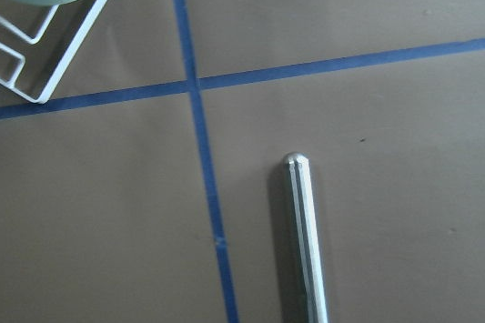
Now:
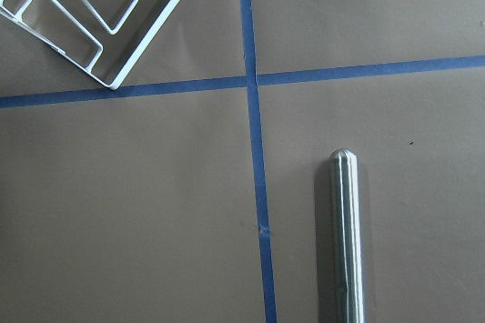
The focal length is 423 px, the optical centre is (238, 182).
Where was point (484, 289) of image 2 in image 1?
[442, 280]
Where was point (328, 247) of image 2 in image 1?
[286, 253]
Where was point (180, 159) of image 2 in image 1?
[123, 175]
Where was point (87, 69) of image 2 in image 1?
[9, 84]
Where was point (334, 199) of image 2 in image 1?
[289, 204]
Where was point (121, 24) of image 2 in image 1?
[42, 32]
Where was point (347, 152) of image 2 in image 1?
[298, 156]
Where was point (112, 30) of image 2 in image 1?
[32, 39]
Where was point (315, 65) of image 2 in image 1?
[259, 64]
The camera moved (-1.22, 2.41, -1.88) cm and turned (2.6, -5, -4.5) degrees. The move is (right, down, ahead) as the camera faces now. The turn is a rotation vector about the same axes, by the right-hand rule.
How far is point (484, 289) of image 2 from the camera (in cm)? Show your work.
In image 1: (442, 280)
Lens distortion: small
With the camera's turn undone = (442, 280) rotated by (-2.6, 5, 4.5) degrees = (483, 324)
Shift in y = 324 - 289 = 35 px
Pixels from centre = 324 - 182 = 142 px
Depth = (focal length * move down - pixels from centre * move ahead) / shift = (423 * 2.41 - 142 * (-1.88)) / 35 = (1019.43 - (-266.96)) / 35 = 1286.39 / 35 = 36.8 cm
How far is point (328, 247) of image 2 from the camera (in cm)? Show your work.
In image 1: (286, 253)
Lens distortion: small
With the camera's turn undone = (286, 253) rotated by (-2.6, 5, 4.5) degrees = (318, 279)
Shift in y = 279 - 247 = 32 px
Pixels from centre = 279 - 182 = 97 px
Depth = (focal length * move down - pixels from centre * move ahead) / shift = (423 * 2.41 - 97 * (-1.88)) / 32 = (1019.43 - (-182.36)) / 32 = 1201.79 / 32 = 37.6 cm
